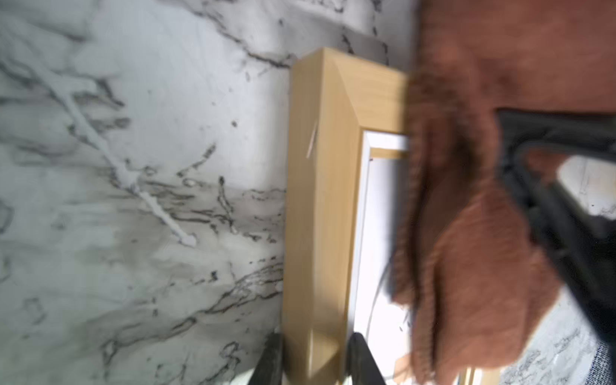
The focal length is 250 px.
Q: Could you check if the spot at pixel (x=404, y=279) is closer to the camera than 22 cm?
A: yep
Q: Depth estimate for the spot at pixel (x=330, y=31), please.
A: 8.3 cm
Q: between the spot at pixel (x=413, y=168) and the spot at pixel (x=180, y=204) which is further from camera
A: the spot at pixel (x=413, y=168)
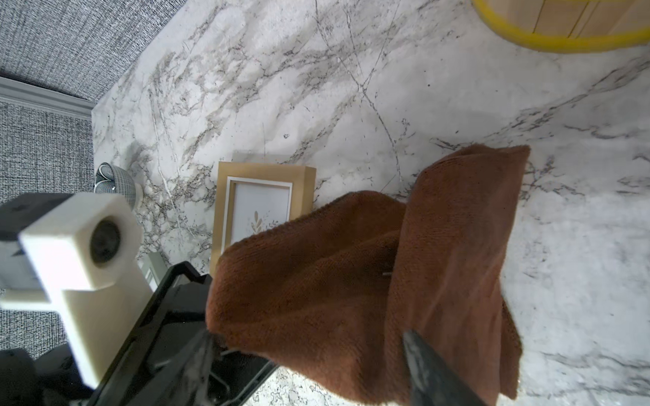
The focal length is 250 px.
Q: Could you check if the spot at pixel (x=438, y=17) is closer to the camera than 40 cm?
A: yep
Q: Depth estimate for the spot at pixel (x=126, y=343), please.
A: 11.8 cm
Q: between the spot at pixel (x=104, y=359) and the spot at pixel (x=509, y=219) which is further from camera
A: the spot at pixel (x=509, y=219)
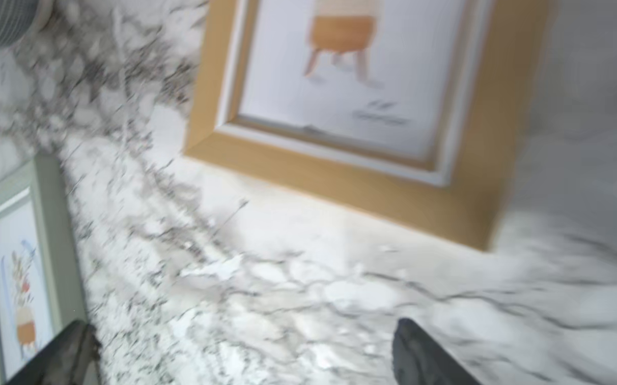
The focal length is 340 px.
Q: Could you check if the spot at pixel (x=66, y=111) is closer to the camera than 50 cm?
A: yep
Q: Depth estimate for the spot at pixel (x=280, y=273), please.
A: 18.8 cm
Q: between the spot at pixel (x=305, y=116) and the spot at pixel (x=48, y=376) which is further from camera
A: the spot at pixel (x=305, y=116)
